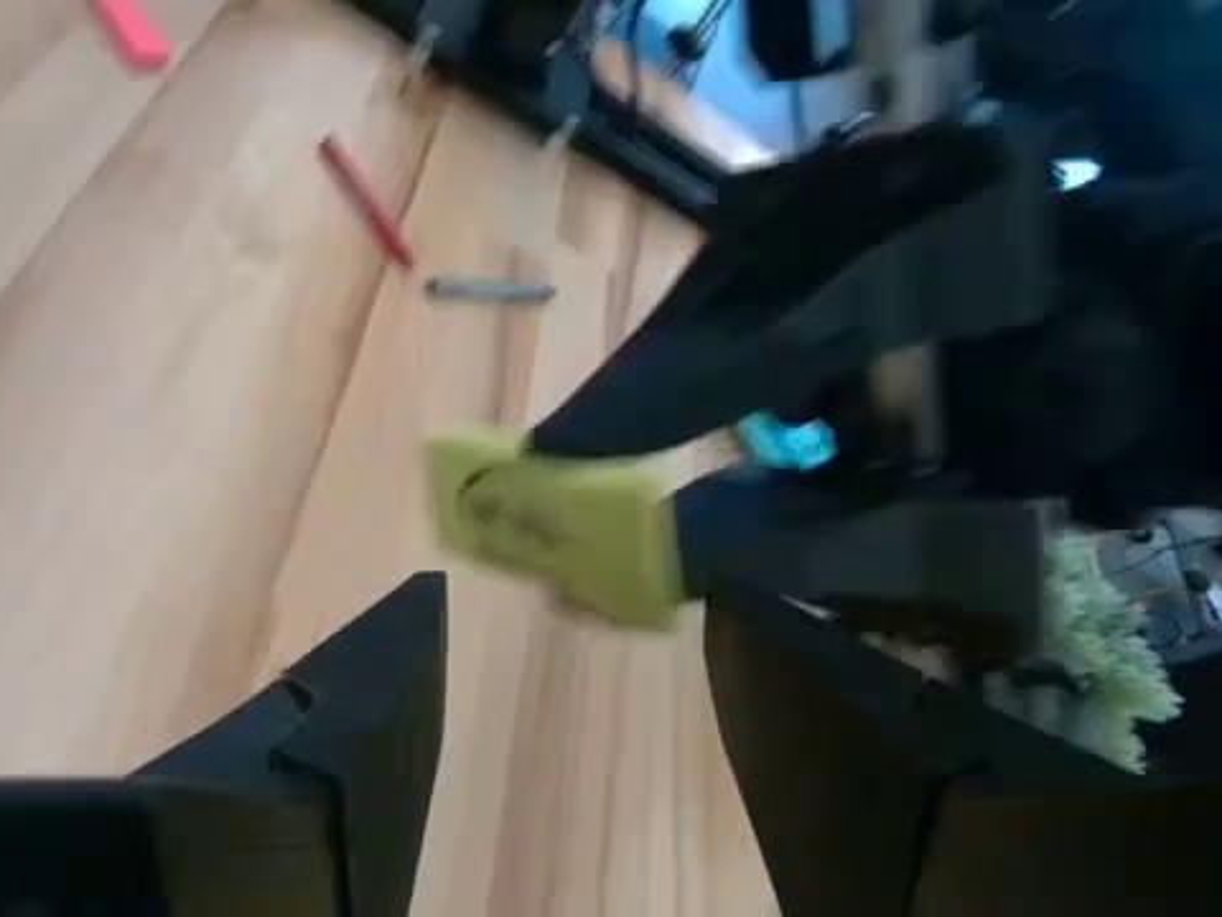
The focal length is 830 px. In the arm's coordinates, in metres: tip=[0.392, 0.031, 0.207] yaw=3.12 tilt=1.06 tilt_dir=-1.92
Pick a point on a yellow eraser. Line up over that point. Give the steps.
Yellow eraser: pixel (553, 531)
Going straight down, the gripper lands at: (589, 603)
Offset right in the image ≈ -0.005 m
Offset up in the image ≈ 0.010 m
Image right, in the arm's axes = (cos(yaw), sin(yaw)) = (cos(3.12), sin(3.12)) = (-1.000, 0.022)
Image up, in the arm's axes = (-sin(yaw), cos(yaw)) = (-0.022, -1.000)
Move = offset right · image right + offset up · image up = -0.005 · (-1.000, 0.022) + 0.010 · (-0.022, -1.000) = (0.005, -0.010) m
New position = tip + move = (0.392, 0.031) + (0.005, -0.010) = (0.397, 0.021) m
Distance to move = √(0.005² + (-0.010)²) = 0.011 m
Lined up already (within 0.02 m)? 0.011 < 0.02, so yes
